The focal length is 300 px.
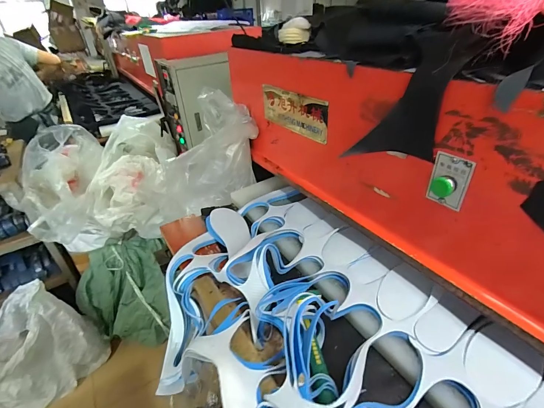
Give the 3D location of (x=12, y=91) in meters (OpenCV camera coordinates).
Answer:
(-1.494, -0.650, 1.704)

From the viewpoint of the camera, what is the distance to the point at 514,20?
0.340m

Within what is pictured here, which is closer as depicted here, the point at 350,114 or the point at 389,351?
the point at 389,351

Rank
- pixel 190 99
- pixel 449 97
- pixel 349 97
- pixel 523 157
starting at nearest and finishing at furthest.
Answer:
pixel 523 157
pixel 449 97
pixel 349 97
pixel 190 99

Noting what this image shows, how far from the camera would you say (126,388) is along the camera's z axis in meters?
1.446

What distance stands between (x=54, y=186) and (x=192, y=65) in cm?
89.4

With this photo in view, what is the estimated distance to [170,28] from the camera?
1607 millimetres

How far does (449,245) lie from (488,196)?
117 millimetres

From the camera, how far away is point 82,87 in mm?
2340

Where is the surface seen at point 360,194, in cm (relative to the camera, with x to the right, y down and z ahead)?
(19.9, -2.2, 66.4)

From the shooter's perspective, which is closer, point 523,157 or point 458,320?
point 523,157

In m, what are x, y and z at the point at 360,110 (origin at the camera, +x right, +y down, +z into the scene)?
(0.173, -0.183, 0.577)

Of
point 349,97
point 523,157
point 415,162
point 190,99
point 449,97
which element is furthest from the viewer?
point 190,99

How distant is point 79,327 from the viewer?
1.425m

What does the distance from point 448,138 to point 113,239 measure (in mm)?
1488

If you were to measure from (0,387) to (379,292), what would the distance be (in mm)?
1727

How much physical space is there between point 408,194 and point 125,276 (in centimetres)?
142.3

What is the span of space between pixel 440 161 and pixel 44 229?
55.48 inches

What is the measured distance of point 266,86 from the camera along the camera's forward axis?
32.95 inches

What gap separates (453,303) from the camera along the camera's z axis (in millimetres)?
553

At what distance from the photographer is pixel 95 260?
1458mm

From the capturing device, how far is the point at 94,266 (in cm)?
145.9

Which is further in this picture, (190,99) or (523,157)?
(190,99)
